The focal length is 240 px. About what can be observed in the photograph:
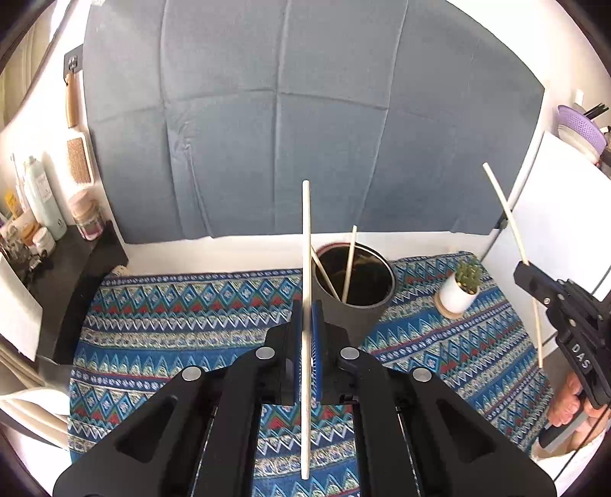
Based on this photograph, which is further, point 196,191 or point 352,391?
point 196,191

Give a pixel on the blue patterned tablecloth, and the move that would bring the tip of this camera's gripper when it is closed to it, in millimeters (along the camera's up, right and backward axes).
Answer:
(183, 306), offset (-67, -214, -242)

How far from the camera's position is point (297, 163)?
0.420 metres

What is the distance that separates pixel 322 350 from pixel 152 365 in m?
0.347

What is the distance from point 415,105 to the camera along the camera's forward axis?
1.194ft

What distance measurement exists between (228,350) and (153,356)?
130 millimetres

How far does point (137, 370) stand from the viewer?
0.265m

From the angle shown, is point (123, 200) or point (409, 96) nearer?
point (409, 96)

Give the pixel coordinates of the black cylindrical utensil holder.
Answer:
(355, 306)

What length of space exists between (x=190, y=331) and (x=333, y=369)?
0.345 metres

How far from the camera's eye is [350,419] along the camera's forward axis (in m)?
0.267

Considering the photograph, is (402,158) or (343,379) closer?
(343,379)

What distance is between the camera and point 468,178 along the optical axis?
1.653 feet

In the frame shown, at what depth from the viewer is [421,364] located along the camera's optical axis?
1.109 feet

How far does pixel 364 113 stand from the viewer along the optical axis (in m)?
0.368

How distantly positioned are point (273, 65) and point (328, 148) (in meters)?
0.186

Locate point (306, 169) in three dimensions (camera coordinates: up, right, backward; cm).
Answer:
(15.2, 0.4, -43.3)

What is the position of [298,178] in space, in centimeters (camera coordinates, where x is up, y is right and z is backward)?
(13.7, -1.1, -44.4)

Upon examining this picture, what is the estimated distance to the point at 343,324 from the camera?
0.248 m
